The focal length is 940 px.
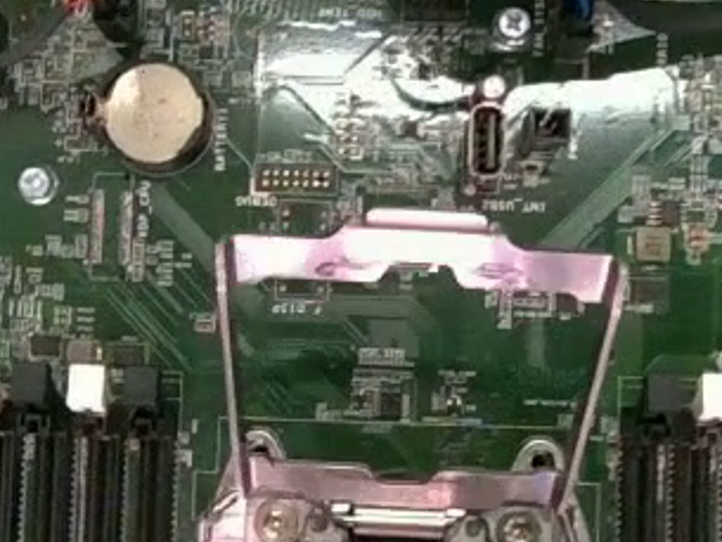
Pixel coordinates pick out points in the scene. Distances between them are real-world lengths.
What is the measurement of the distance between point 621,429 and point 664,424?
1.2cm

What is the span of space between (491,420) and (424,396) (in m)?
0.01

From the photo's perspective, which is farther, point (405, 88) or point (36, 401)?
point (405, 88)

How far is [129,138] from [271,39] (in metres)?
0.04

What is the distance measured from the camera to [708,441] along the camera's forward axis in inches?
6.95

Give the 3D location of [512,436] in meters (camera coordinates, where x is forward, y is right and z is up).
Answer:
(0.184, 0.030, -0.033)

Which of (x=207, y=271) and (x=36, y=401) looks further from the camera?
(x=207, y=271)

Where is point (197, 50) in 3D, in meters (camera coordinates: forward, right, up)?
(0.194, -0.033, 0.044)

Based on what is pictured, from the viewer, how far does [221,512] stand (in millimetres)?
181

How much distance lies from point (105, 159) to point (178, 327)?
0.04 meters

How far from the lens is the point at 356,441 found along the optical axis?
18.5cm

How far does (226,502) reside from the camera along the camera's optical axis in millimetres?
181

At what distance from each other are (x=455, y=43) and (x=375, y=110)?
2.1 cm

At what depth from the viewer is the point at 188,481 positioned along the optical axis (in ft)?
0.60

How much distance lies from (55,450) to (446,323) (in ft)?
0.26

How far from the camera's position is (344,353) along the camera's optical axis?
187 mm

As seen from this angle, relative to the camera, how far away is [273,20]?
7.67 inches

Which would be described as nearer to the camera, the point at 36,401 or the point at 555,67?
the point at 36,401

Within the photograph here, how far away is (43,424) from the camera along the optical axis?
17.5 centimetres

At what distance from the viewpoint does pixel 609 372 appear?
185 millimetres

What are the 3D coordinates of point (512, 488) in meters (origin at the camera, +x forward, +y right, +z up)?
(0.180, 0.029, -0.042)
